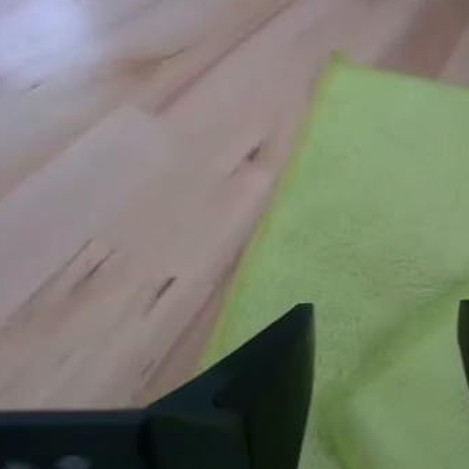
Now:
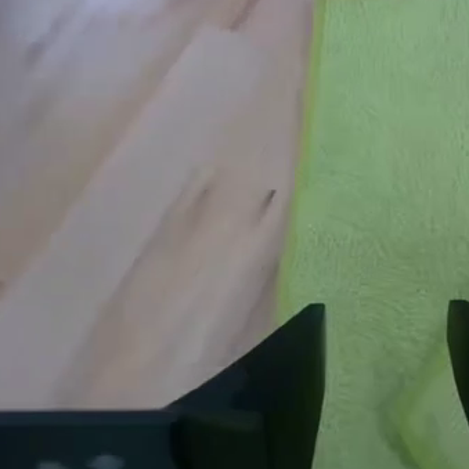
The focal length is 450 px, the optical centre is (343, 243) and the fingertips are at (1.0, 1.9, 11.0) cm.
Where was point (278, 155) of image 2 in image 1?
[185, 241]
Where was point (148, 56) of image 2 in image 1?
[56, 124]
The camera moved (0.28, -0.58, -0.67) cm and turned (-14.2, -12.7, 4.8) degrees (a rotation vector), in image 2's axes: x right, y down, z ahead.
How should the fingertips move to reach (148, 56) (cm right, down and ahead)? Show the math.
Match in image 1: (56, 124)
Lens distortion: small, but the parallax is too slight for a reliable depth
Estimated depth ≈ 21.8 cm
Right of the camera ≈ -9.5 cm
Down from the camera ≈ -9.2 cm
Offset = (right, down, depth) - fingertips = (-9.5, -9.2, 21.8) - (1.0, 1.9, 11.0) = (-10.5, -11.1, 10.8) cm
Between the fingers? no
